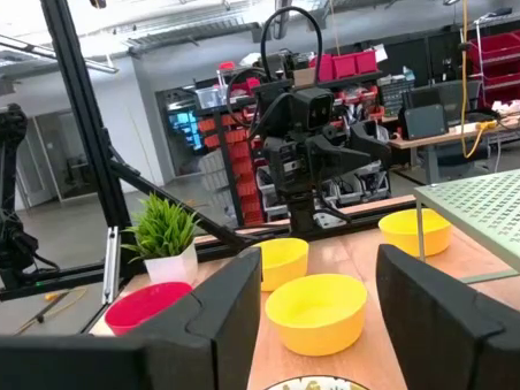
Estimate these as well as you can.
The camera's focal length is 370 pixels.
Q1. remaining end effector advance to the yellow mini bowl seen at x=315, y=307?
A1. 29.3 cm.

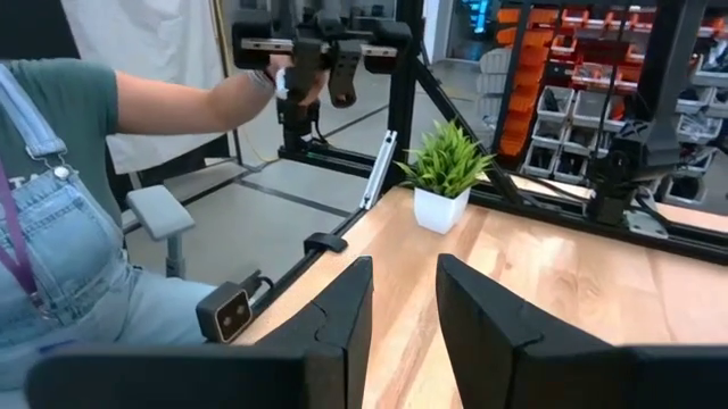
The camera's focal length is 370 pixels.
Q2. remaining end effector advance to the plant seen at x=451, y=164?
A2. 40.3 cm.

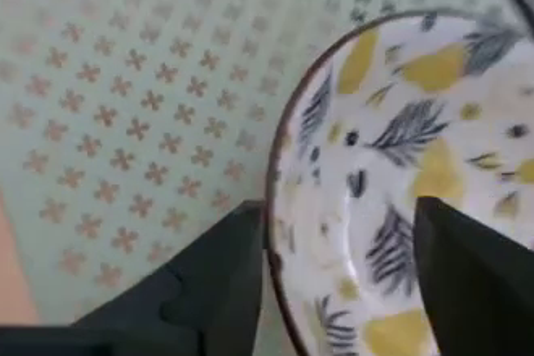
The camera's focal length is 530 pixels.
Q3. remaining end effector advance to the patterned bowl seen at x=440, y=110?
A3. 5.8 cm.

